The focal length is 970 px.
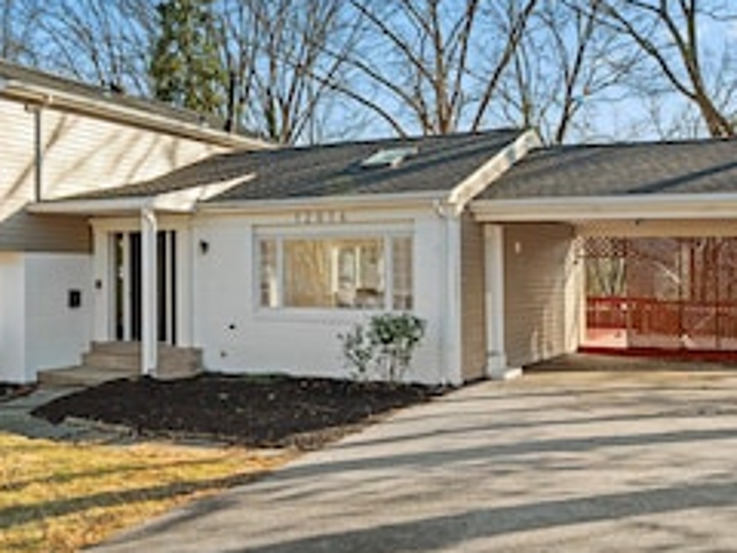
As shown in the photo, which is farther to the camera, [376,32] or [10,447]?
[376,32]

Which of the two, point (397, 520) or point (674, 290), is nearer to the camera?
point (397, 520)

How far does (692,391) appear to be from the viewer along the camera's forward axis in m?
14.5

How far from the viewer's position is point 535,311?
18605mm

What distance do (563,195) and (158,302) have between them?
6.58 meters

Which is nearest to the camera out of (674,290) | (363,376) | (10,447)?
(10,447)

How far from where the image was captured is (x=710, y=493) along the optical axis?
8.25 metres

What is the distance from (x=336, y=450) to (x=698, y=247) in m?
16.5

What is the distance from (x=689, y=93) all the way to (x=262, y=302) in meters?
17.7

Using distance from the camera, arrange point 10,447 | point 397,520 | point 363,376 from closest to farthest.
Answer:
point 397,520
point 10,447
point 363,376

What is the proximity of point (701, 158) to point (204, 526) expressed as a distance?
447 inches

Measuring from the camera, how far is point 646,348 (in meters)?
22.1

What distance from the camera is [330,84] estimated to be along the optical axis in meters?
32.3

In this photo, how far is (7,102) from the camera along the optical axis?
15.6 m

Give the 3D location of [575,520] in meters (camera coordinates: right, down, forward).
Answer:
(1.39, 1.72, 7.31)

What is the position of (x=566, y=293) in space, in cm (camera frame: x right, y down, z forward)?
(380, 35, 2100)

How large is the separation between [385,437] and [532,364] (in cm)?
790

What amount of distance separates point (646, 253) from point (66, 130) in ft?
54.5

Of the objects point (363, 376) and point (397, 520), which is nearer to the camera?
point (397, 520)

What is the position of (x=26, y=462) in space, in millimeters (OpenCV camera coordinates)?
(-3562, 1952, 9597)

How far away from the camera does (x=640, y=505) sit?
7.80 metres

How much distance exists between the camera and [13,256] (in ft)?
51.3

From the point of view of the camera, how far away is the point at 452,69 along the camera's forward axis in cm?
3170
